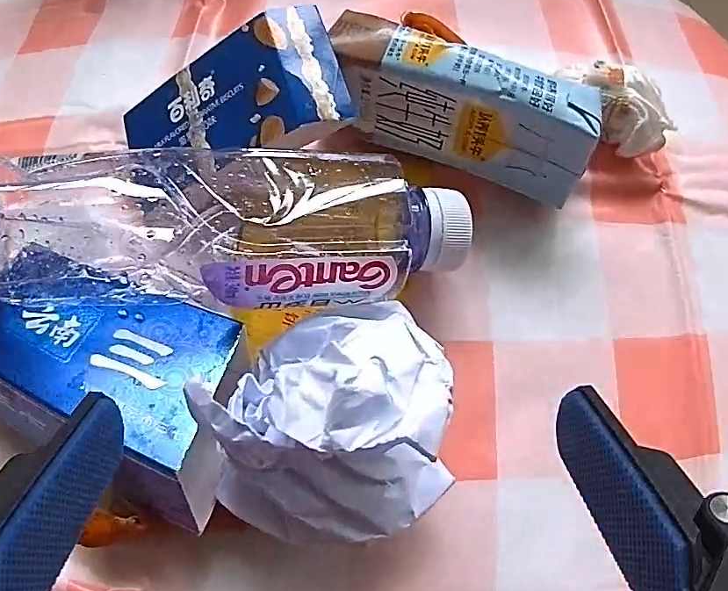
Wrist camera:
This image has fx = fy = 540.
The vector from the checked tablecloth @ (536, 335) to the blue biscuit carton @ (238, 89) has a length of 0.158 m.
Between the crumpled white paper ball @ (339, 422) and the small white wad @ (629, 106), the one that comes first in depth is the crumpled white paper ball.
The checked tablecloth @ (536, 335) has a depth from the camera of 0.219 m.
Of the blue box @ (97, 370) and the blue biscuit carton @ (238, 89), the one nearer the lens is the blue box.
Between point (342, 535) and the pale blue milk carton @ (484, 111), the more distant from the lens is the pale blue milk carton @ (484, 111).
